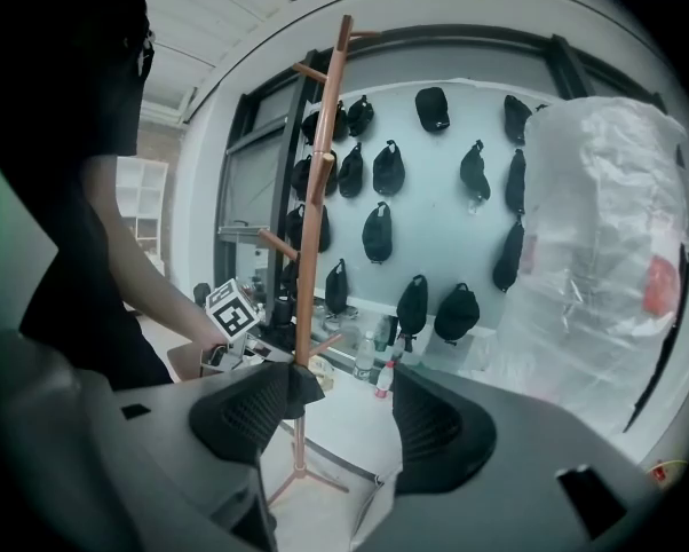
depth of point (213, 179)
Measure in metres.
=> approx. 1.269 m
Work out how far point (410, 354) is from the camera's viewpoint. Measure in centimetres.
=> approx. 94.1 cm
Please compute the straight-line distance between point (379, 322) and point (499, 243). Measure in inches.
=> approx. 29.5 in
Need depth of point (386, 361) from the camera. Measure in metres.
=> approx. 0.991 m
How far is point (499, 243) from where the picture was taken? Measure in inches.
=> approx. 22.4 in
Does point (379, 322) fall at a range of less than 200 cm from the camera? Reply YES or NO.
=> YES
